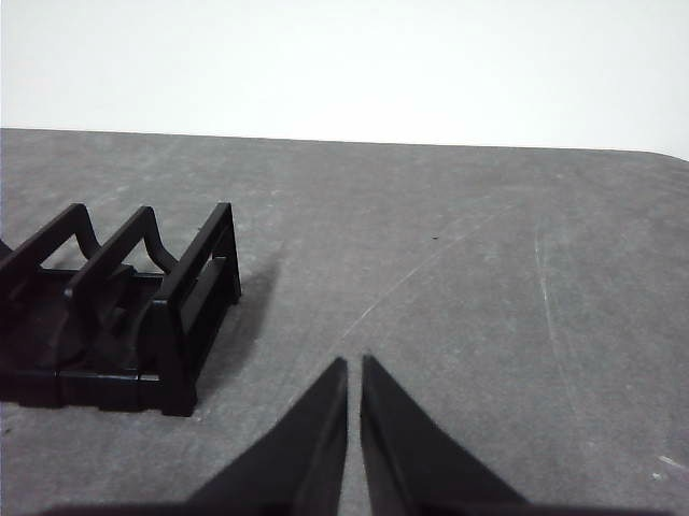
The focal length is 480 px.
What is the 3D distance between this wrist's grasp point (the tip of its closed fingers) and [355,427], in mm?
160

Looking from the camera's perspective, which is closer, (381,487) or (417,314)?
(381,487)

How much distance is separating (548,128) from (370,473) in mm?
704

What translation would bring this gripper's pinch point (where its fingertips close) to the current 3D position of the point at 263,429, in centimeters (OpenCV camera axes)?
(-5.0, 6.6, 14.4)

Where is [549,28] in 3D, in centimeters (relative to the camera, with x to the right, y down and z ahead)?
(25.9, -30.2, 64.4)

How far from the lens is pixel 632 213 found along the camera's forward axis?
0.529 meters

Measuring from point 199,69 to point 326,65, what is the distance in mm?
180

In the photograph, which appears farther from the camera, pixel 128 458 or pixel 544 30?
pixel 544 30

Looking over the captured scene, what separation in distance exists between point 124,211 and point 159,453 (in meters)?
0.318

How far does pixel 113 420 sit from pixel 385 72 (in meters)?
0.568

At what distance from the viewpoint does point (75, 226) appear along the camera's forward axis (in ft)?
1.064

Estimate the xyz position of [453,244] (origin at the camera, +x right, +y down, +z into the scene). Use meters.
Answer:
(0.095, -0.011, 0.456)

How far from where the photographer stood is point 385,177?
60.1 cm

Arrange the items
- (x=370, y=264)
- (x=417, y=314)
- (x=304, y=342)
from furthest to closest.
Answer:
(x=370, y=264)
(x=417, y=314)
(x=304, y=342)

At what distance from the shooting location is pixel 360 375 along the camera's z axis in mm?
304

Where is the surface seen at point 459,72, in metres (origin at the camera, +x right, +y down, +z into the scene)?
(0.147, -0.256, 0.676)

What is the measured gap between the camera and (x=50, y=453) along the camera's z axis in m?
0.250

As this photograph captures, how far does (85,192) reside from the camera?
0.535 metres

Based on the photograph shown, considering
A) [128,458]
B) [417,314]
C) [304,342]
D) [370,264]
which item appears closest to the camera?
[128,458]

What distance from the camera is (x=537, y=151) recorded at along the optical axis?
0.712m

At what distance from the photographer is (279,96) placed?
70.2cm

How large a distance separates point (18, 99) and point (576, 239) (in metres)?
0.782

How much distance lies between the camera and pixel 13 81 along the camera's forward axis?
705 millimetres

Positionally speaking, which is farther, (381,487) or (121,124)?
(121,124)

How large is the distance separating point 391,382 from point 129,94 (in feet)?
2.422

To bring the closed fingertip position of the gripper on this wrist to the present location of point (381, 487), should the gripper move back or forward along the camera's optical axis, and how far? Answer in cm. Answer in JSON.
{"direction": "back", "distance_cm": 3.1}

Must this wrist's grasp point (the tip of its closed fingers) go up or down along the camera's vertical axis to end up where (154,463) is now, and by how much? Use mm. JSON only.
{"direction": "down", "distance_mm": 76}
